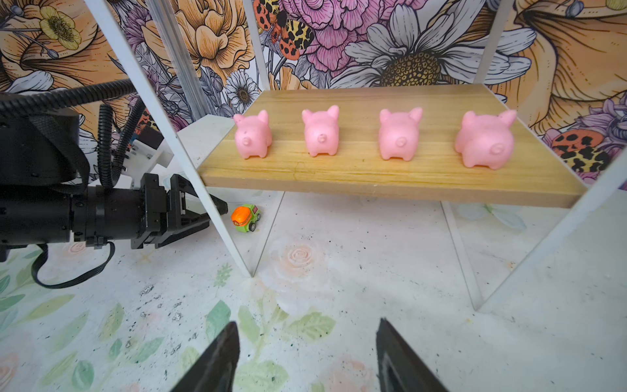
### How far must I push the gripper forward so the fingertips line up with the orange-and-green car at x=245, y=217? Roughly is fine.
24 centimeters

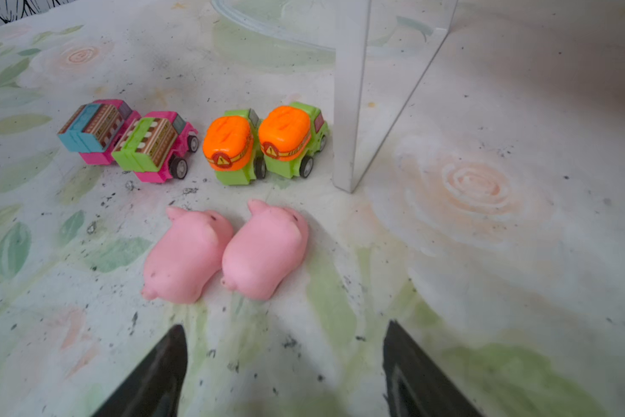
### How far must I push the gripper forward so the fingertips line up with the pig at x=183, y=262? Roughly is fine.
4 centimeters

